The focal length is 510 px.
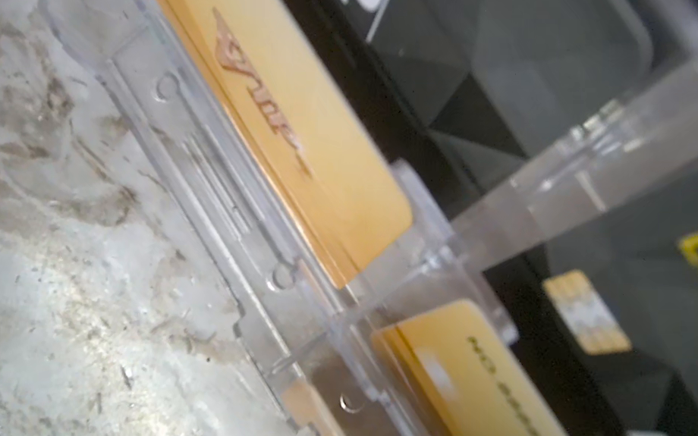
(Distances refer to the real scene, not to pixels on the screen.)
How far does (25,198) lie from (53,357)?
45 mm

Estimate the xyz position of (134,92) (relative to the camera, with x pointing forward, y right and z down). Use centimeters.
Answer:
(15.5, -6.2, -3.4)

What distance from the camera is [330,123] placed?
7.6cm

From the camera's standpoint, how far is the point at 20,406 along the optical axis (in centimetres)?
15.9

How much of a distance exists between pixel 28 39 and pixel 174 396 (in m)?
0.109

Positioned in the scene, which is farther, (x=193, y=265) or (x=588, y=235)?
(x=193, y=265)

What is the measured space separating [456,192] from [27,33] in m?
0.150

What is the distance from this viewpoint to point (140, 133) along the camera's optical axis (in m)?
0.154

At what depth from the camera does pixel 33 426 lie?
0.158m

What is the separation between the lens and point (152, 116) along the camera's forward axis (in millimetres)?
154

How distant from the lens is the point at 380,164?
0.226 feet

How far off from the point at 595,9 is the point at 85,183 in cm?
15.0

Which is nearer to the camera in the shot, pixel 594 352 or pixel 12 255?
pixel 594 352

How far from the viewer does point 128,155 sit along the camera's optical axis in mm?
155

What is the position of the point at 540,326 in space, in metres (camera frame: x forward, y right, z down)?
(0.074, 0.029, 0.015)

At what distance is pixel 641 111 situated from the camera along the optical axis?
46 mm

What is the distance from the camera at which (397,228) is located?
74 mm

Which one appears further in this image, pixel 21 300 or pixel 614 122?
pixel 21 300

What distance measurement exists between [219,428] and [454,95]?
0.119 metres

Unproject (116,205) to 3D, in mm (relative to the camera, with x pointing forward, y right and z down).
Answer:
(155, -68, -3)

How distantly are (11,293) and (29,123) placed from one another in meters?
0.048
